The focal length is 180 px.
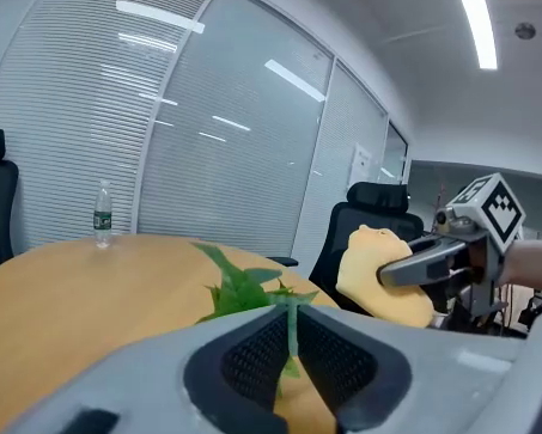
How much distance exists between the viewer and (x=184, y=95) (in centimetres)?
84.3

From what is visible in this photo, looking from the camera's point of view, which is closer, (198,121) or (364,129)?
(198,121)

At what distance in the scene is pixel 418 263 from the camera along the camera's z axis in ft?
0.473

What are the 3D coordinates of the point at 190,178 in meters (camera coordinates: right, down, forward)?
(-0.444, -0.210, 0.963)

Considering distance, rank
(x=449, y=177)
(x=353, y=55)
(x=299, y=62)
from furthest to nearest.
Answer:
(x=449, y=177) → (x=353, y=55) → (x=299, y=62)

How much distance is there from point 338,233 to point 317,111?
99.7 cm

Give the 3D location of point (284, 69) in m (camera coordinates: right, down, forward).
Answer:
(0.068, -1.050, 1.082)

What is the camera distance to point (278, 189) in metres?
1.257

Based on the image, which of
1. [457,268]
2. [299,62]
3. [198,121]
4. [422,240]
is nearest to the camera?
[457,268]

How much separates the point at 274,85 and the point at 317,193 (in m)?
0.876

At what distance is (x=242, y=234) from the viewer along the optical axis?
1.184 meters

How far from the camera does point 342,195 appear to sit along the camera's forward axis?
5.336 feet

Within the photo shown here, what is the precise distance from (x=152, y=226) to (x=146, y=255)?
1.270ft

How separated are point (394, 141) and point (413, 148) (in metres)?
0.661

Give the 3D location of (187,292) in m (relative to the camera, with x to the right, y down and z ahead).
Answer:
(-0.223, 0.196, 0.442)

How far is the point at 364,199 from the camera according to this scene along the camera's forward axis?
910 mm

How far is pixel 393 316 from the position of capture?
15.4 centimetres

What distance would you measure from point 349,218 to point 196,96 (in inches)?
43.18

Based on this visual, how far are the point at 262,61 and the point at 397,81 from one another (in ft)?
7.373

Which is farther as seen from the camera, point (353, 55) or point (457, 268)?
point (353, 55)

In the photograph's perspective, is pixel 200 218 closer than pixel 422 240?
No

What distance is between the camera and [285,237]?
1371mm

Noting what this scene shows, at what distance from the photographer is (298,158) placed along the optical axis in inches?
50.85
